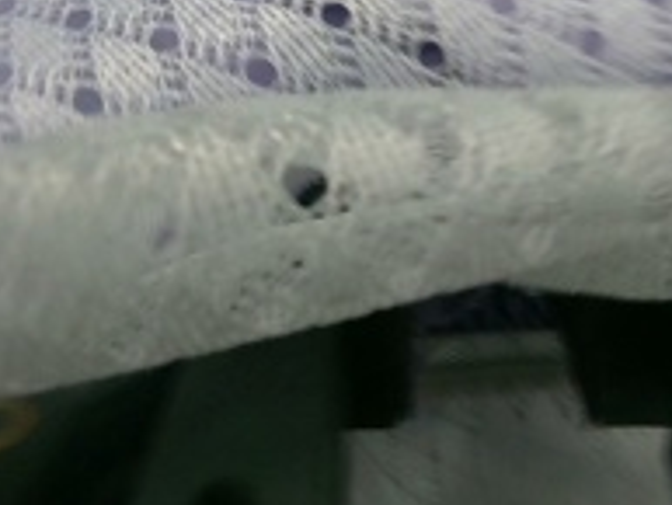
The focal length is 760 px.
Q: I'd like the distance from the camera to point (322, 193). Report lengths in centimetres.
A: 7.1 cm
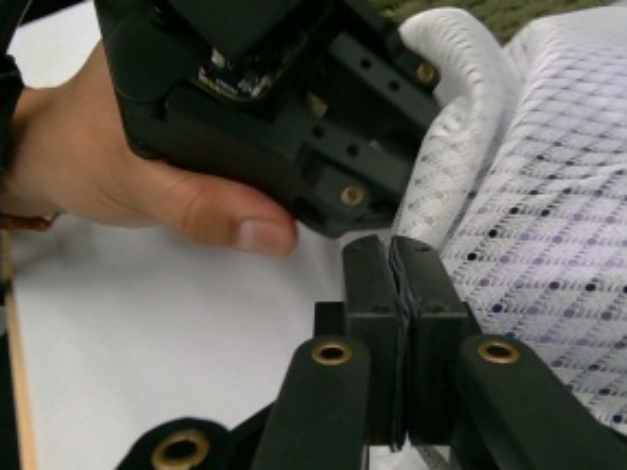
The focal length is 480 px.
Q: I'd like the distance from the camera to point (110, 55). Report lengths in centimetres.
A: 11.9 cm
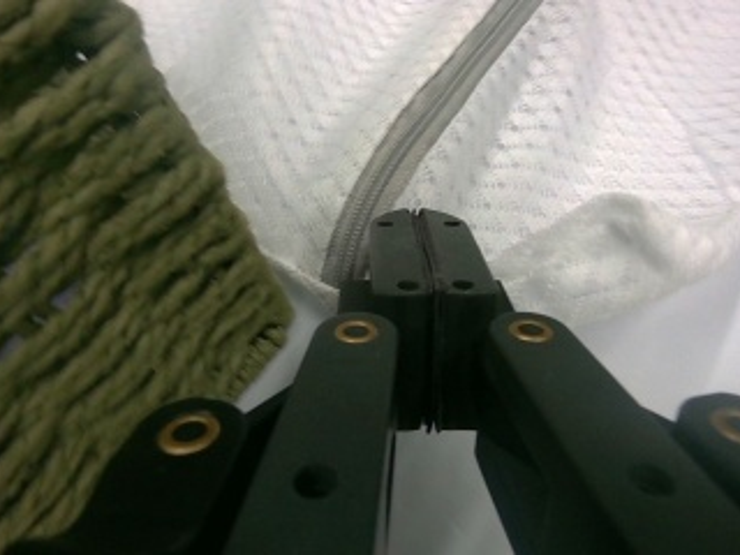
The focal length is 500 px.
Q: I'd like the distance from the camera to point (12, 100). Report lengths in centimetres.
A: 5.2 cm
